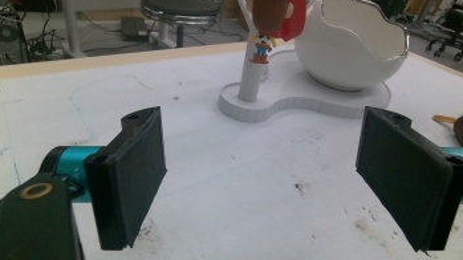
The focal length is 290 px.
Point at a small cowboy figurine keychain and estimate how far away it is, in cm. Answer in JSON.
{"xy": [269, 7], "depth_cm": 21.7}
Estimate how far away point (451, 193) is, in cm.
6.9
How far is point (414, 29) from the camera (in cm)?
369.6
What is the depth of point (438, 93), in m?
0.448
